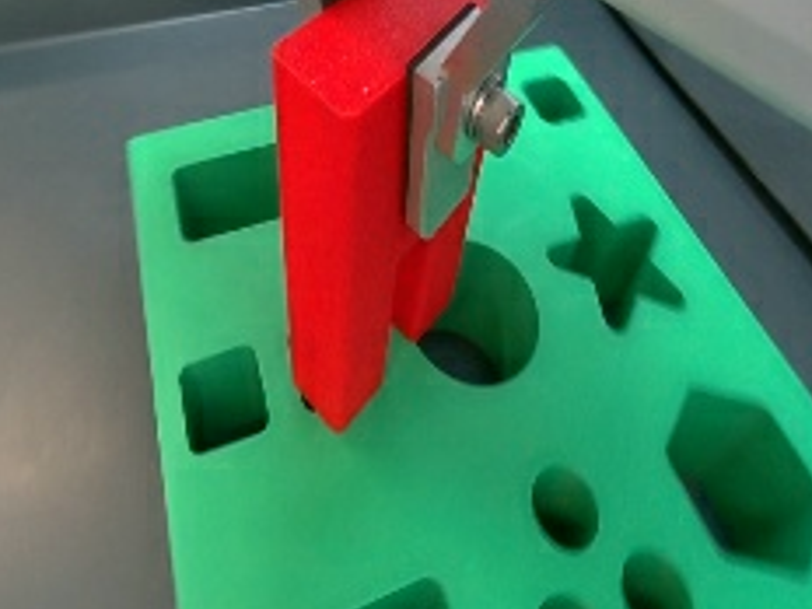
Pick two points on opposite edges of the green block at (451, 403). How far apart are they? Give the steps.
Actual size: about 23.1 cm
Opposite edges: (158, 434), (788, 368)
Size in the image = sqrt((788 - 158)^2 + (434 - 368)^2) = 633 px
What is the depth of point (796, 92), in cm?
6.2
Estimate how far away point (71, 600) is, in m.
0.196
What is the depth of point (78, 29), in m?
0.355
